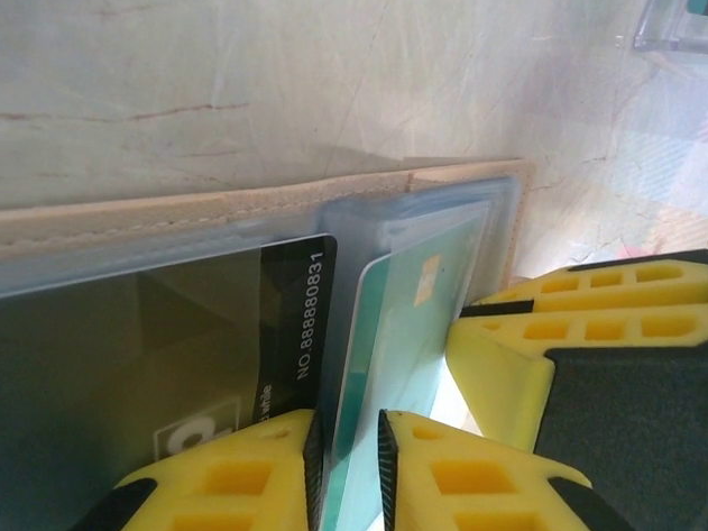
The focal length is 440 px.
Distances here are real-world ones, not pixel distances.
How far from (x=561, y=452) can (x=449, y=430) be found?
0.110 ft

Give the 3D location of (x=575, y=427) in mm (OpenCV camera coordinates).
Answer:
(45, 33, 90)

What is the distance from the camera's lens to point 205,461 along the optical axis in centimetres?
6.7

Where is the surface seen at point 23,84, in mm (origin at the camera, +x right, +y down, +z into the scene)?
(-36, -19, 46)

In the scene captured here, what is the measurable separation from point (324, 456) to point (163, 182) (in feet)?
0.222

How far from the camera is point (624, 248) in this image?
0.848ft

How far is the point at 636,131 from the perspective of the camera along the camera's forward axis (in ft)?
0.626

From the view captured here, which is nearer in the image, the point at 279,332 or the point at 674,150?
the point at 279,332

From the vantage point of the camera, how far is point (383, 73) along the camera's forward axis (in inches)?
3.17

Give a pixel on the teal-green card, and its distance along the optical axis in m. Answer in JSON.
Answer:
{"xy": [405, 321], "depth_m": 0.099}

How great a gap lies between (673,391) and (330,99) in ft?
0.260

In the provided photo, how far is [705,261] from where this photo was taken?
0.114m

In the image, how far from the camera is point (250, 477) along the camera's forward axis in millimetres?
69

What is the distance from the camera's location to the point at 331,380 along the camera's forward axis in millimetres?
90

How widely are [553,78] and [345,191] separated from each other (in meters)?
0.080

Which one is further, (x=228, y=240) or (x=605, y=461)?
(x=605, y=461)

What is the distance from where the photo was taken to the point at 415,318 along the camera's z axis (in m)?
0.103

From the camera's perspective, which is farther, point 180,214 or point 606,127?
point 606,127
